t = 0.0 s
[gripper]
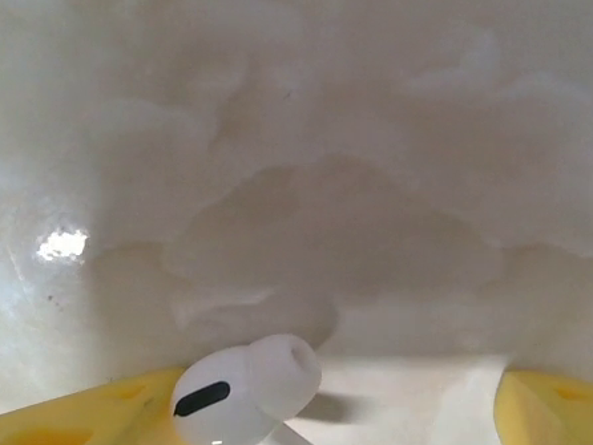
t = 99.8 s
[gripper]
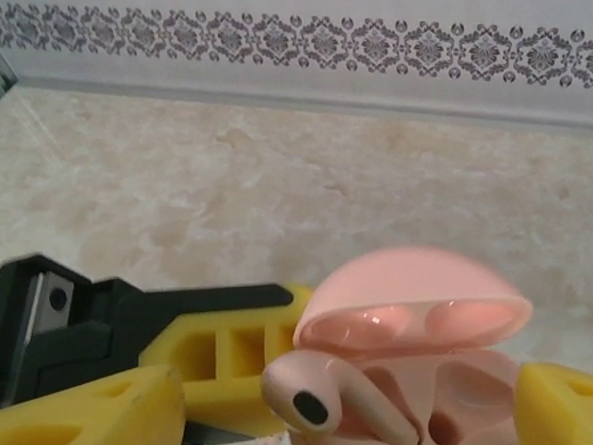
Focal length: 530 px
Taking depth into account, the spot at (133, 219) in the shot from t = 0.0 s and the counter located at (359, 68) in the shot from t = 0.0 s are 39 mm apart.
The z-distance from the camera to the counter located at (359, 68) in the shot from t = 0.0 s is 65 mm.
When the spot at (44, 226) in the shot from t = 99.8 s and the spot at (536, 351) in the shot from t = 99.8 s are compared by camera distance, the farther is the spot at (44, 226) in the shot from t = 99.8 s.
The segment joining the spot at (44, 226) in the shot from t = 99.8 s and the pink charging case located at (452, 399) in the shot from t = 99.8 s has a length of 573 mm.
